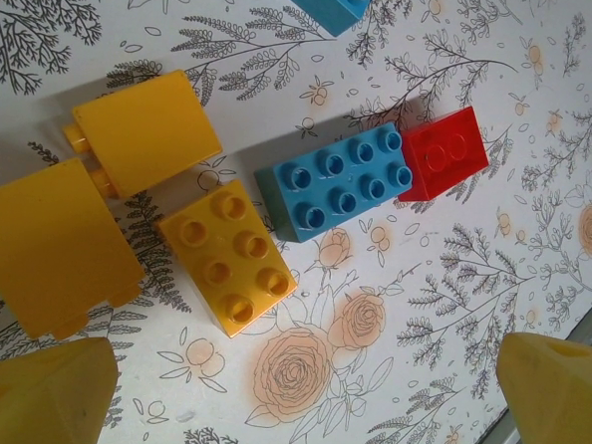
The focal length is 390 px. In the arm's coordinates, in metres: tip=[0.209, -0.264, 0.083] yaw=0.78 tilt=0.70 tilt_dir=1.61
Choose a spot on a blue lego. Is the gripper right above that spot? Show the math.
Blue lego: pixel (320, 189)
Spot straight below the gripper: (240, 315)
Gap right in the picture ~ 0.034 m
Gap up in the picture ~ 0.045 m
Picture right, in the arm's axes = (cos(yaw), sin(yaw)) = (cos(0.78), sin(0.78)) = (0.711, 0.703)
Picture up, in the arm's axes = (-sin(yaw), cos(yaw)) = (-0.703, 0.711)
Move = gap right * picture right + gap up * picture up = 0.034 * (0.711, 0.703) + 0.045 * (-0.703, 0.711) = (-0.007, 0.056) m
New position = tip + move = (0.209, -0.264) + (-0.007, 0.056) = (0.202, -0.208) m
Distance to move = sqrt((-0.007)**2 + 0.056**2) = 0.056 m
Lined up (within 0.02 m)? 0.056 >= 0.02, so no
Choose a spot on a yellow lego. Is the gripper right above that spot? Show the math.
Yellow lego: pixel (218, 237)
Spot straight below the gripper: (240, 315)
Gap right in the picture ~ -0.008 m
Gap up in the picture ~ 0.028 m
Picture right, in the arm's axes = (cos(yaw), sin(yaw)) = (cos(0.78), sin(0.78)) = (0.711, 0.703)
Picture up, in the arm's axes = (-sin(yaw), cos(yaw)) = (-0.703, 0.711)
Move = gap right * picture right + gap up * picture up = -0.008 * (0.711, 0.703) + 0.028 * (-0.703, 0.711) = (-0.025, 0.014) m
New position = tip + move = (0.209, -0.264) + (-0.025, 0.014) = (0.184, -0.250) m
Distance to move = sqrt((-0.025)**2 + 0.014**2) = 0.029 m
Lined up (within 0.02 m)? 0.029 >= 0.02, so no
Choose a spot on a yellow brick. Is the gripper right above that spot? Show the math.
Yellow brick: pixel (148, 130)
Spot straight below the gripper: (240, 315)
Gap right in the picture ~ -0.031 m
Gap up in the picture ~ 0.063 m
Picture right, in the arm's axes = (cos(yaw), sin(yaw)) = (cos(0.78), sin(0.78)) = (0.711, 0.703)
Picture up, in the arm's axes = (-sin(yaw), cos(yaw)) = (-0.703, 0.711)
Move = gap right * picture right + gap up * picture up = -0.031 * (0.711, 0.703) + 0.063 * (-0.703, 0.711) = (-0.066, 0.023) m
New position = tip + move = (0.209, -0.264) + (-0.066, 0.023) = (0.143, -0.241) m
Distance to move = sqrt((-0.066)**2 + 0.023**2) = 0.070 m
Lined up (within 0.02 m)? 0.070 >= 0.02, so no
